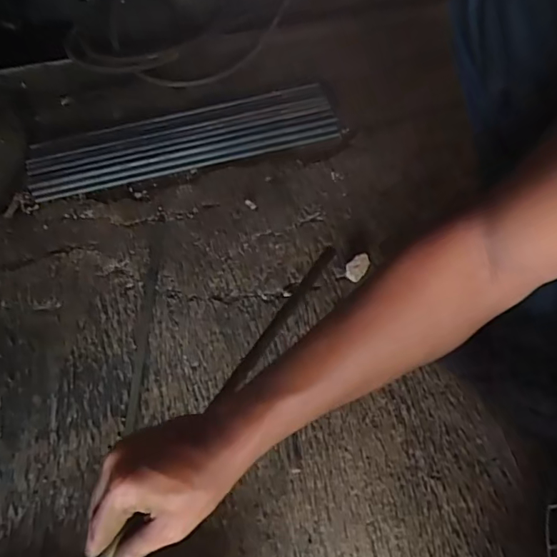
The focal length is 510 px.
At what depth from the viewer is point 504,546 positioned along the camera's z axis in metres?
0.54

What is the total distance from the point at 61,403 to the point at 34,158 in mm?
430

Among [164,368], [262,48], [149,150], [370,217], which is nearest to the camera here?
[164,368]

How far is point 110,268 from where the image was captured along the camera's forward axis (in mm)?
734

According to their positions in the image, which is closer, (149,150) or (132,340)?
(132,340)

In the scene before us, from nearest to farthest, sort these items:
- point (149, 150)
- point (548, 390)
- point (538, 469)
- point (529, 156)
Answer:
point (529, 156), point (548, 390), point (538, 469), point (149, 150)

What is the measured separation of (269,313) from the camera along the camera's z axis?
0.69 m

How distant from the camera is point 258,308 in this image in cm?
68.7

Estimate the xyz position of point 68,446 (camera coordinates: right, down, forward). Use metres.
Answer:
(-0.248, 0.199, 0.603)

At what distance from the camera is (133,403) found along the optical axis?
630mm

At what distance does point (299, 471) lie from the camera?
0.58 m

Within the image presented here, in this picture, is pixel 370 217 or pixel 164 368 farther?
pixel 370 217

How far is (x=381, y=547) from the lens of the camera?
1.765 feet

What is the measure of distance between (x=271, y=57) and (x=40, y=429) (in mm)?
894

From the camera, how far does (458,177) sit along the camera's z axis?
2.530ft

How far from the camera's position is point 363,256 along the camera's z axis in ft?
2.29

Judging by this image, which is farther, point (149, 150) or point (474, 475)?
point (149, 150)

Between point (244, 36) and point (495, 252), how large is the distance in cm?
90.7

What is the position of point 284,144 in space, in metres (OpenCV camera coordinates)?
(0.010, -0.226, 0.860)

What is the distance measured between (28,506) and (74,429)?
92mm

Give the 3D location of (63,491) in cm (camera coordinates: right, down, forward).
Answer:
(-24.4, 24.1, 57.6)

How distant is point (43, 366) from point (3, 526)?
0.608ft

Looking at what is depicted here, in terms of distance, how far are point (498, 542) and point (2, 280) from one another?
71.6cm
